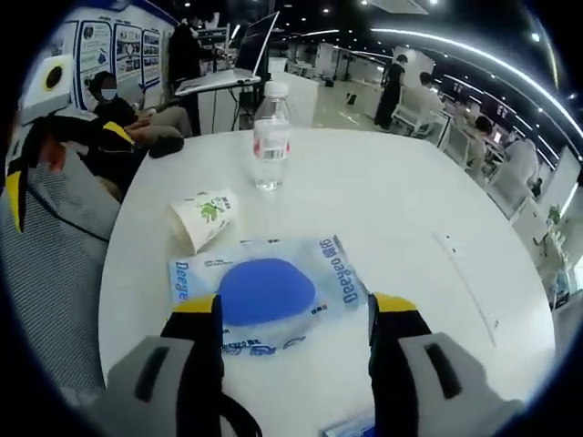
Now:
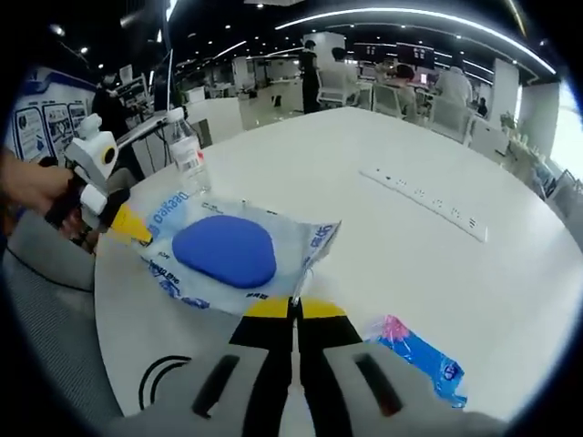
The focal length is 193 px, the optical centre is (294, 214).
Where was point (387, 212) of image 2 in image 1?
[444, 289]
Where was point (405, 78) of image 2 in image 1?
[483, 132]
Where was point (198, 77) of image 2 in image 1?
[280, 47]
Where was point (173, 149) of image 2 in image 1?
[260, 127]
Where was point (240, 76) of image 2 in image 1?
[323, 62]
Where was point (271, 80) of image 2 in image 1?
[350, 76]
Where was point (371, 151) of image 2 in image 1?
[444, 209]
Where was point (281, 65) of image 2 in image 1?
[365, 66]
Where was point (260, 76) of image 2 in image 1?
[342, 68]
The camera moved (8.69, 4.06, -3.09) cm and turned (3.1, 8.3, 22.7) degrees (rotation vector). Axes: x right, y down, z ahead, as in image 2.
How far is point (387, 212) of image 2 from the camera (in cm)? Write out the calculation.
Match in image 1: (444, 289)
Lens distortion: too large to triangulate
Depth ~ 28.3 cm
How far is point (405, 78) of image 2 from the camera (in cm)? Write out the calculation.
Match in image 1: (483, 132)
Lens distortion: too large to triangulate
Depth ~ 142.6 cm
